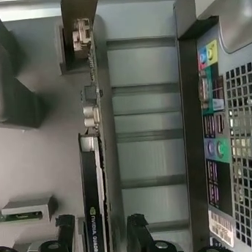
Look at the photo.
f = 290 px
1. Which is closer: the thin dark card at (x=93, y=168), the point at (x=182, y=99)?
thin dark card at (x=93, y=168)
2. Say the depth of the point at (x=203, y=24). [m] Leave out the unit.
0.211
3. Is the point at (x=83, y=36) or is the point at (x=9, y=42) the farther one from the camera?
point at (x=9, y=42)
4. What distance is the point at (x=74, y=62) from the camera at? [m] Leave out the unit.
0.217
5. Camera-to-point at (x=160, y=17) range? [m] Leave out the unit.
0.255
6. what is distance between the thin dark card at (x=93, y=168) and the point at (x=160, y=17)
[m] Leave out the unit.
0.156
